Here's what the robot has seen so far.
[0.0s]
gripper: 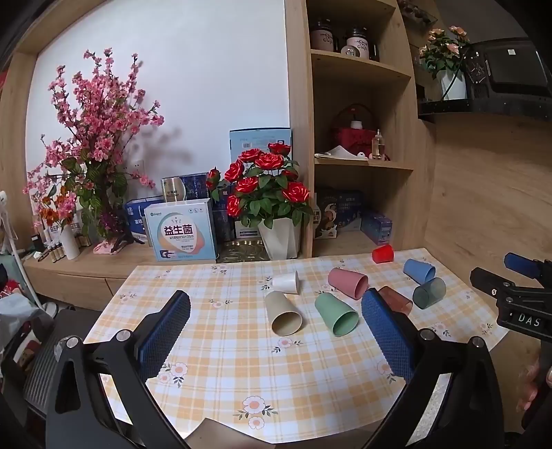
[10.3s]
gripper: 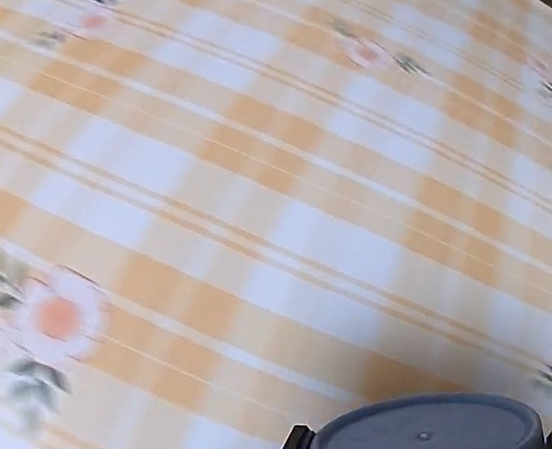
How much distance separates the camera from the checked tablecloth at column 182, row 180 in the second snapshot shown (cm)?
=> Roughly 22.8 cm.
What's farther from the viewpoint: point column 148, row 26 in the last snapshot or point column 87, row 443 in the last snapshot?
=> It's point column 148, row 26 in the last snapshot.
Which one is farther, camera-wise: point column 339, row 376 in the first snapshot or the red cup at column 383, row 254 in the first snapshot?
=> Farther: the red cup at column 383, row 254 in the first snapshot
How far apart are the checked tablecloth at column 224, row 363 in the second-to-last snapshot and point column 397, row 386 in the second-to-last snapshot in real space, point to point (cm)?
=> Estimated: 35.4 cm.
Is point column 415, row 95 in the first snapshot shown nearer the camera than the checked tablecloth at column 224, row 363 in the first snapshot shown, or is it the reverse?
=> I'd say the checked tablecloth at column 224, row 363 in the first snapshot shown.
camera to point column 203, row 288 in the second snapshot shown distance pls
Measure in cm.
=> Roughly 20.3 cm.
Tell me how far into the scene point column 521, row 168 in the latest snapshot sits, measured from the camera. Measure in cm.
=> Maybe 27.8 cm.
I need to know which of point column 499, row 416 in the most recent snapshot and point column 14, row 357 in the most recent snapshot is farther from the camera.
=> That's point column 14, row 357 in the most recent snapshot.
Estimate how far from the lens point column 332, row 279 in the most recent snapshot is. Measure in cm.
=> The camera is 21.5 cm from point column 332, row 279 in the most recent snapshot.
